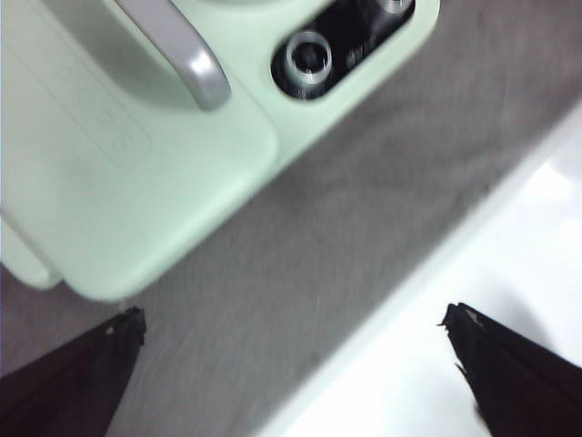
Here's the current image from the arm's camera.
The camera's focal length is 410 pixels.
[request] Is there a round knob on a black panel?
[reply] Yes, near the top.
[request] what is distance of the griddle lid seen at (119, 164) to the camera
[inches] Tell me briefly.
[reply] That's 10.1 inches.
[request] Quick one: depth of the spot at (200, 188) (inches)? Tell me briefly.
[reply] Depth: 10.3 inches.
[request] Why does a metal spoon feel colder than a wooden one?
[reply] Metal conducts heat away from your hand faster than wood does.
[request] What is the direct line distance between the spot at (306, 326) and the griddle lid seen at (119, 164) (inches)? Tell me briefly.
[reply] Straight line: 7.9 inches.
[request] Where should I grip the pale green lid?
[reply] By its raised handle.
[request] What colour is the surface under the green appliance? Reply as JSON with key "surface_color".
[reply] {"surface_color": "grey"}
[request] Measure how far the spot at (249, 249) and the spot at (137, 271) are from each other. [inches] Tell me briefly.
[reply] That's roughly 4.5 inches.
